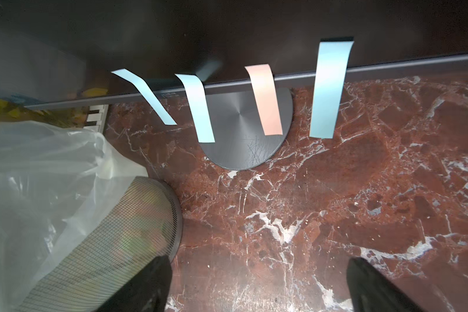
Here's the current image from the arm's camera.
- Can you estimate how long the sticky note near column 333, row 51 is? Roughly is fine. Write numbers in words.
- seven centimetres
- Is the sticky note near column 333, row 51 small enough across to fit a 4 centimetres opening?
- yes
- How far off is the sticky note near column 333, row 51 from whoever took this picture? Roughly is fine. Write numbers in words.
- thirteen centimetres
